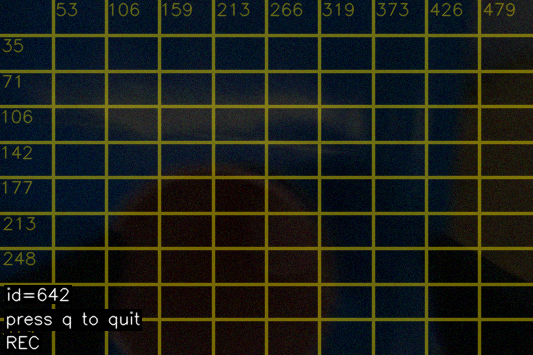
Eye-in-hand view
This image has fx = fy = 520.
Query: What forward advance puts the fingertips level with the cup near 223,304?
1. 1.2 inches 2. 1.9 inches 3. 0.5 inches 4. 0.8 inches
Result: 1
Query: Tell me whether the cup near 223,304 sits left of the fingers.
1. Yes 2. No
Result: 1
